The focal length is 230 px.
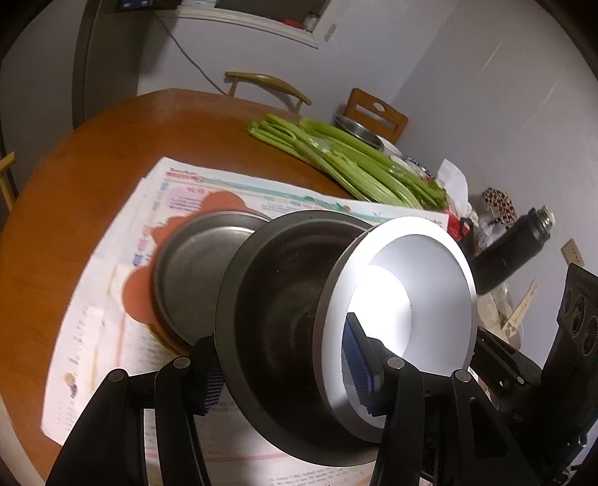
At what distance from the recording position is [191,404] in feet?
0.192

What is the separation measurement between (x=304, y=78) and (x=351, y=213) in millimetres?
1153

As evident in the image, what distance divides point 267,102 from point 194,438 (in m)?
1.453

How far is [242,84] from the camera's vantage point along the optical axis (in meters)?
1.064

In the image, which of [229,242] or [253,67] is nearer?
[229,242]

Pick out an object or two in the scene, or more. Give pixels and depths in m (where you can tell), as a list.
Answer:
- white bowl (407, 296): 0.144 m
- round wooden bench (87, 155)
- black flask (514, 250)
- spread newspaper (118, 300): 0.163 m
- dark metal bowl (274, 319): 0.110 m
- scalloped red mat (137, 296): 0.146 m

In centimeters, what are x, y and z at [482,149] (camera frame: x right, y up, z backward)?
(85.1, 44.6, -77.9)

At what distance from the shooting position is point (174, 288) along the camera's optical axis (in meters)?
0.177

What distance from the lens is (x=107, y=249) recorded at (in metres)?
0.184

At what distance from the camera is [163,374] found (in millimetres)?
64

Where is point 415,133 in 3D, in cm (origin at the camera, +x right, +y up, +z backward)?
(68.7, 65.4, -115.4)

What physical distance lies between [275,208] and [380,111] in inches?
47.59

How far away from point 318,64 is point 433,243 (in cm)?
139.8

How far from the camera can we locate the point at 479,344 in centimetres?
11.5

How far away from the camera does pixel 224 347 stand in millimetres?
85

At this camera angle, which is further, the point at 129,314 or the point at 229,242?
the point at 229,242

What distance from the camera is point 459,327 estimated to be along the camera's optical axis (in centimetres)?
11.4

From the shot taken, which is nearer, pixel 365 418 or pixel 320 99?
pixel 365 418
